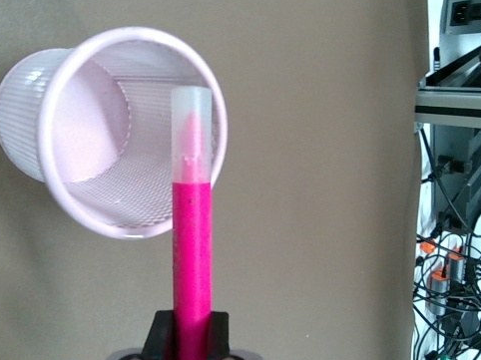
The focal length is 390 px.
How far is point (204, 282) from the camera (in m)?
0.140
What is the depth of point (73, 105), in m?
0.239
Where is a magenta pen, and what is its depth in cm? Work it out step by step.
Position in the image: (191, 100)
Endpoints: (173, 254), (211, 254)
Size in pixels = 211 - 173 = 38 px
Physical size ≈ 1.4 cm
Depth = focal length × physical size / size in pixels = 390 × 1.4 / 38 = 14.4 cm
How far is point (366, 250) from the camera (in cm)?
54.9
